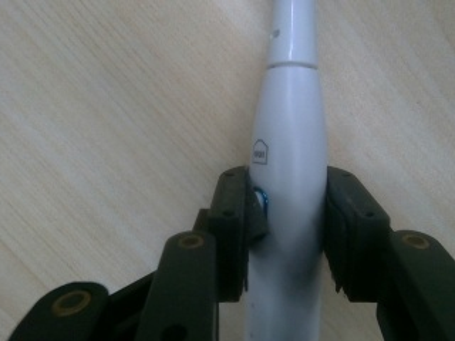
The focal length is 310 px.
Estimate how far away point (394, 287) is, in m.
0.066
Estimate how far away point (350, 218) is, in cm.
7.4
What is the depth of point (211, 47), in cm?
11.1
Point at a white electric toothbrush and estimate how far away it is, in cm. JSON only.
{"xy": [289, 176], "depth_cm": 8.1}
